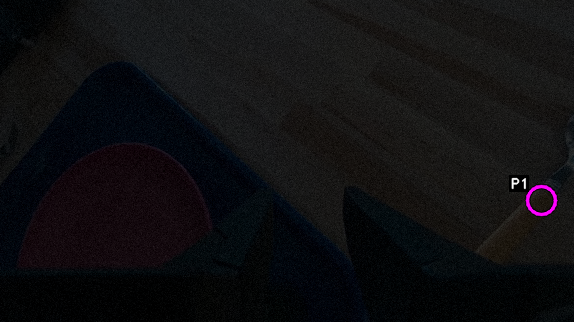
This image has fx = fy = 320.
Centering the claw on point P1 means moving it 19 cm to the right and 7 cm down.
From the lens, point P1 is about 25 cm away.
